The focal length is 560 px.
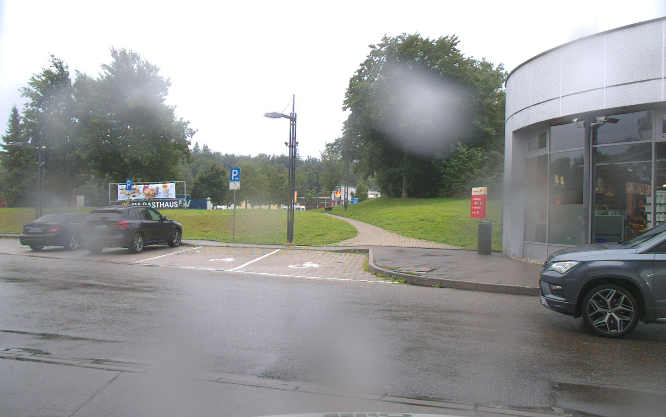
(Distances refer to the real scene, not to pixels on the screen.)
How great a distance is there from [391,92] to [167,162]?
2761cm

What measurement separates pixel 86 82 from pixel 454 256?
41.8 m

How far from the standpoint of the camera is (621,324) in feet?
24.5

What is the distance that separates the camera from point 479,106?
48661mm

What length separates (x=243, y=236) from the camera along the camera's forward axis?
26114mm

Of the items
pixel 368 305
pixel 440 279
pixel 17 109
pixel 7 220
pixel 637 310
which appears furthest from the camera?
pixel 17 109

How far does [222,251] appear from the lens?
67.9 ft

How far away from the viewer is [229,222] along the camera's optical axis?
2958 centimetres

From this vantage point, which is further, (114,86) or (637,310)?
(114,86)

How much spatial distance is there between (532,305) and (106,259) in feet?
45.8

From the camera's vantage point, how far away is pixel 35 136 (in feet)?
171

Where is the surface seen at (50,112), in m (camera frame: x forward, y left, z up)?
(54.35, 27.99, 8.54)

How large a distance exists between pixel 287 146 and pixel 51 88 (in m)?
38.2

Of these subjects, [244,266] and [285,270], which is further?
[244,266]

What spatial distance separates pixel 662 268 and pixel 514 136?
1065 cm

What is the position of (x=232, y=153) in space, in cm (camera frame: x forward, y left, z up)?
(2513, 474, 222)

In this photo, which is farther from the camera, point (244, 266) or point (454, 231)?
point (454, 231)

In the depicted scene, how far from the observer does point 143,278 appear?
12.6 m

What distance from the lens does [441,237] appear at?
25.3 m

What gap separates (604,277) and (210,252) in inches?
594

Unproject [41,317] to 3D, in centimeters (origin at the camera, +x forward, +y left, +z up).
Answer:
(793, 420, -151)

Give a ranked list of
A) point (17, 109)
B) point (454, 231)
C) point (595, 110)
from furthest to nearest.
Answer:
point (17, 109)
point (454, 231)
point (595, 110)

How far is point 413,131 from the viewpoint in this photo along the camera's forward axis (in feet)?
146
